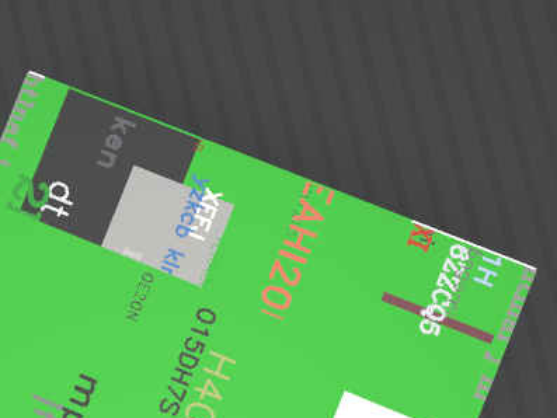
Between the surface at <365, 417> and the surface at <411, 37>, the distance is 15.6 centimeters.
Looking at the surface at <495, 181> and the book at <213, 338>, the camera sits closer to the book at <213, 338>.
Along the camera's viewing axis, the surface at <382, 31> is 29.3 centimeters out.
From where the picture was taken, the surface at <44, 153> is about 24.5 centimeters away.
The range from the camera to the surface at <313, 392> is 24.3 centimeters.
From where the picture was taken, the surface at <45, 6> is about 28.6 centimeters away.
